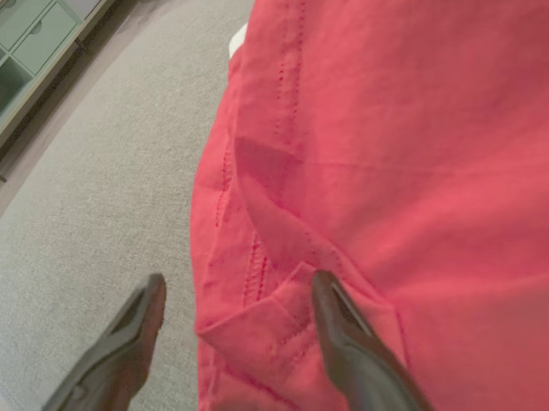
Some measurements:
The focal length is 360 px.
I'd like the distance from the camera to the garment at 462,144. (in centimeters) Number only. 9.9
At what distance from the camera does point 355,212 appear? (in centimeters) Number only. 10.7
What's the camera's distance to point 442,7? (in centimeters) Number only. 10.2
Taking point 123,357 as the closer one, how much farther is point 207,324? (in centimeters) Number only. 3.8
